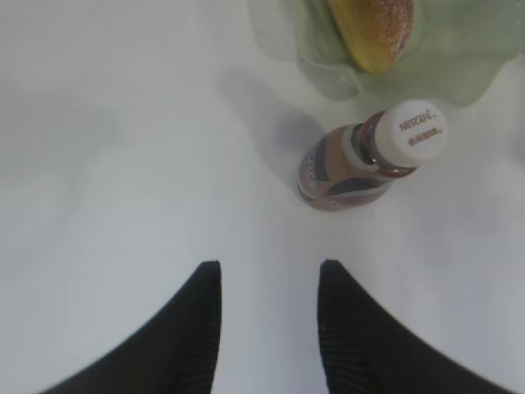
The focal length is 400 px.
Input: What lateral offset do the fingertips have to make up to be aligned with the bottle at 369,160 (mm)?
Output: It's 56mm right.
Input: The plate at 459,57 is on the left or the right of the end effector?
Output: I'd say right.
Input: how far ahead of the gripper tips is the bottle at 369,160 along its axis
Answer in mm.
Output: 113mm ahead.
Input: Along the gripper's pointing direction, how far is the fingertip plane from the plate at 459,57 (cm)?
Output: It's 28.8cm.
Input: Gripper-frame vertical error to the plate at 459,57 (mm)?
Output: Move 46mm up.
